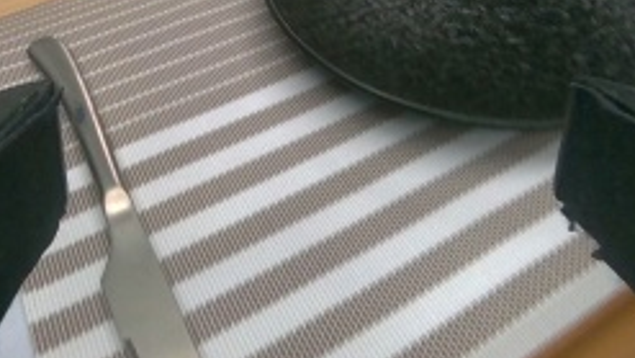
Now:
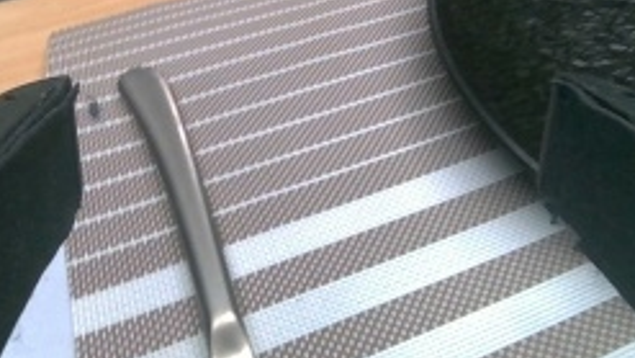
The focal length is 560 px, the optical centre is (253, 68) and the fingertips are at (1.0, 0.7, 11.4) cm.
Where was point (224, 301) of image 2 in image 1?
[114, 182]
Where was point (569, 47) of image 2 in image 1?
out of view
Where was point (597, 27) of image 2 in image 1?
out of view
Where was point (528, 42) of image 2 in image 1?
out of view
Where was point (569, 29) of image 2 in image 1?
out of view
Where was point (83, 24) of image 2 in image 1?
out of view
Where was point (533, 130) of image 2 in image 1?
[336, 47]
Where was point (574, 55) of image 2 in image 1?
out of view
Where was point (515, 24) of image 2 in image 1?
out of view
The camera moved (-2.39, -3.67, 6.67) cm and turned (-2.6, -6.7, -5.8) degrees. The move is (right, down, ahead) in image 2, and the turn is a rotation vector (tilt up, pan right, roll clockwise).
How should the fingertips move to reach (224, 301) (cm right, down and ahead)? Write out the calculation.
Match in image 1: (114, 182)
Lens distortion: small
Corrected for the turn = (114, 182) rotated by (2.6, 6.7, 5.8) degrees = (173, 143)
Parallax in y = 143 − 301 = -158 px
Pixels from centre = 143 − 68 = 75 px
Depth = (focal length × move down − pixels from centre × move ahead) ÷ parallax = (560 × (-3.67) − 75 × 6.67) ÷ (-158) = (-2055.2 − 500.25) ÷ (-158) = -2555.45 ÷ (-158) = 16.2 cm
Right of the camera = (x − centre x) × depth ÷ focal length = (224 − 253) × 16.2 ÷ 560 = -0.8 cm
Down from the camera = (y − centre y) × depth ÷ focal length = (301 − 68) × 16.2 ÷ 560 = 6.7 cm
Offset = (right, down, depth) − fingertips = (-0.8, 6.7, 16.2) − (1.0, 0.7, 11.4) = (-1.8, 6.0, 4.8) cm
Would the fingertips close on that exact spot? no
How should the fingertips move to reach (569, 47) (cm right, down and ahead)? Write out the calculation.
Match in image 1: out of view, so can't triangulate
Depth ≈ 21.1 cm
Right of the camera = (x − centre x) × depth ÷ focal length = (569 − 253) × 21.1 ÷ 560 = 11.9 cm
Down from the camera = (y − centre y) × depth ÷ focal length = (47 − 68) × 21.1 ÷ 560 = -0.8 cm
Offset = (right, down, depth) − fingertips = (11.9, -0.8, 21.1) − (1.0, 0.7, 11.4) = (10.9, -1.5, 9.7) cm
Would the fingertips close on that exact spot? no
